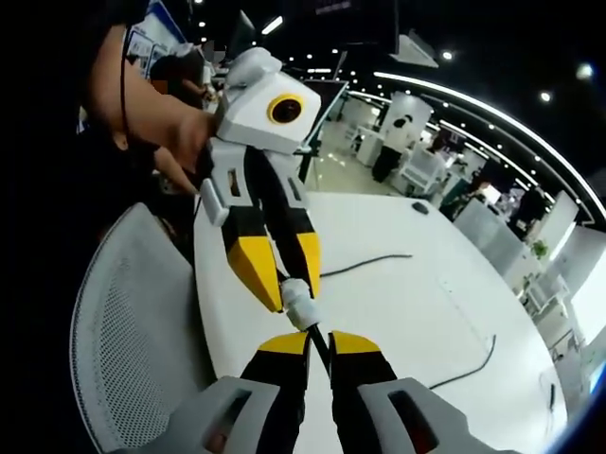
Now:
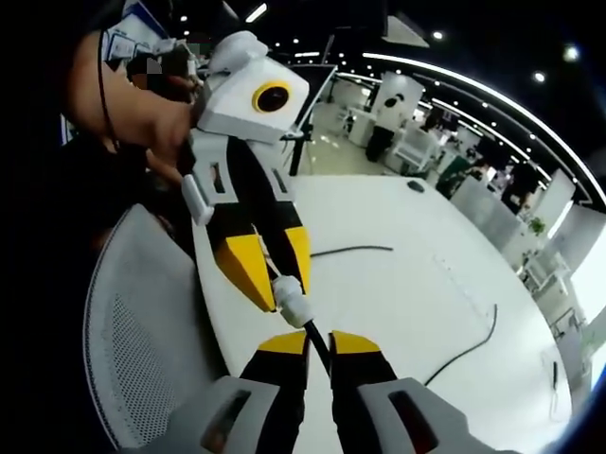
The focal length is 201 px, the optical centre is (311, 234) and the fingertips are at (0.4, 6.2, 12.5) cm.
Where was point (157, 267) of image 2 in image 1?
[155, 267]
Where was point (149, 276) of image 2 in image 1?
[146, 276]
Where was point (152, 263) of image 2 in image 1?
[151, 263]
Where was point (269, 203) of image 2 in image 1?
[282, 209]
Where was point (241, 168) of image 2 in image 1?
[257, 175]
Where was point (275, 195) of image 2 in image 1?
[288, 202]
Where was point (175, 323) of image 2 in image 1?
[167, 326]
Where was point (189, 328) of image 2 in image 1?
[182, 333]
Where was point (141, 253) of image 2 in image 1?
[140, 252]
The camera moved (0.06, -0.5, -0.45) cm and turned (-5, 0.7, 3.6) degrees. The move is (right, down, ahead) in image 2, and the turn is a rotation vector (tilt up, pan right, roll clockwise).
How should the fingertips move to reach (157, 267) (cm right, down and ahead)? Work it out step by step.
Match in image 1: (155, 267)
Lens distortion: too large to triangulate
Depth ≈ 22.4 cm
Right of the camera ≈ -22.3 cm
Down from the camera ≈ 4.7 cm
Offset = (right, down, depth) - fingertips = (-22.3, 4.7, 22.4) - (0.4, 6.2, 12.5) = (-22.7, -1.5, 9.9) cm
Would the fingertips close on that exact spot? no
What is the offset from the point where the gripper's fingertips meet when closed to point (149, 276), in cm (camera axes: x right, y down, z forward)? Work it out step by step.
Match in image 1: (146, 276)
Lens distortion: too large to triangulate
Depth ≈ 19.8 cm
Right of the camera ≈ -21.7 cm
Down from the camera ≈ 5.6 cm
Offset = (right, down, depth) - fingertips = (-21.7, 5.6, 19.8) - (0.4, 6.2, 12.5) = (-22.1, -0.6, 7.3) cm
Would the fingertips close on that exact spot? no
